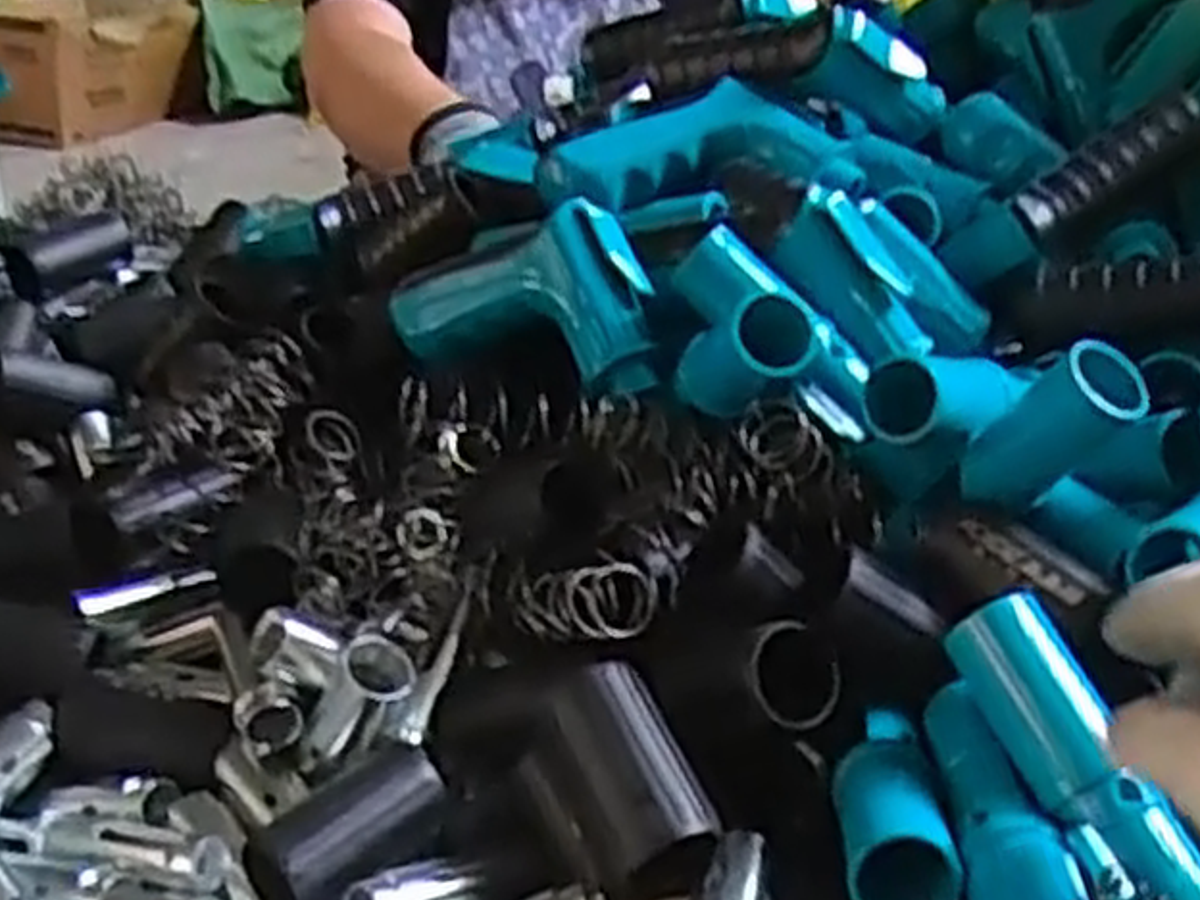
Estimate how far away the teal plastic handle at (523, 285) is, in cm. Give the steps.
Opposite edges: (392, 295), (653, 295)
True span: about 10.5 cm
Span in the image = 653 - 392 = 261 px
Focal length: about 1480 px
Depth = focal length * true span / span in the image = 1480 * 10.5 / 261 = 59.5 cm
